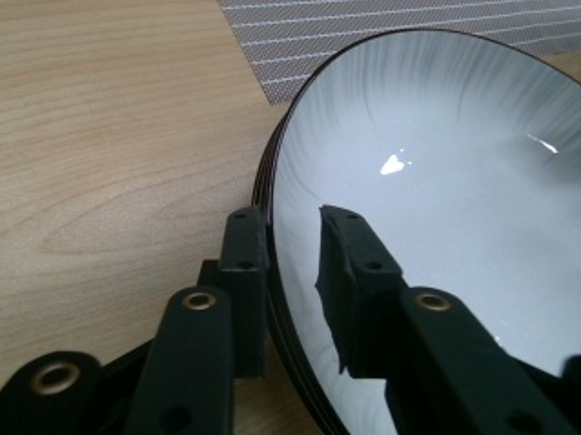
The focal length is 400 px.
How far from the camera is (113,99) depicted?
159 mm

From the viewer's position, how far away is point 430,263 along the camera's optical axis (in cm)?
17.1

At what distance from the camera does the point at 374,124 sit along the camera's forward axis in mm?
170

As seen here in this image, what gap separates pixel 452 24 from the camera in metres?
0.260

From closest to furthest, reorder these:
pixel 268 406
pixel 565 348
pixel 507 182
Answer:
pixel 268 406 → pixel 565 348 → pixel 507 182

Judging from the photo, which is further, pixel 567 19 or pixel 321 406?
pixel 567 19

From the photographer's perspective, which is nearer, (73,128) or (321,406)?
(321,406)

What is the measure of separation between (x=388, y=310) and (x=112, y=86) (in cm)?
14.7

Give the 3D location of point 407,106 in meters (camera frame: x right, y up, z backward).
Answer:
(0.050, 0.048, -0.177)

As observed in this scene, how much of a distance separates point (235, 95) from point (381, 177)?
7.5 centimetres

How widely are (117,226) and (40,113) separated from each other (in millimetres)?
57

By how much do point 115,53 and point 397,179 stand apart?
0.449ft

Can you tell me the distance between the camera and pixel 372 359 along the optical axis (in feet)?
0.258

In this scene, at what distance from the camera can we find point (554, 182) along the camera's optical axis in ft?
0.641

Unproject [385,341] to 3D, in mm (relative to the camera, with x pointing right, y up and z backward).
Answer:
(18, -24, -77)

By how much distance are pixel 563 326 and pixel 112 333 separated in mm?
181

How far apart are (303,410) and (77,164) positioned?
120 mm

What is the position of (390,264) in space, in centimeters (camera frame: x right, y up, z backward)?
(1.9, -0.9, -7.9)

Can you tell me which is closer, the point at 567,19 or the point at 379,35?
the point at 379,35

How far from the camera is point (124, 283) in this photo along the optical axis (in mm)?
131

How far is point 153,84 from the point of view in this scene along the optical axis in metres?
0.169

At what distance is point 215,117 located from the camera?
6.77 inches

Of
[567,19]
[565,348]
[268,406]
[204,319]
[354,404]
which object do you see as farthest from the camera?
[567,19]
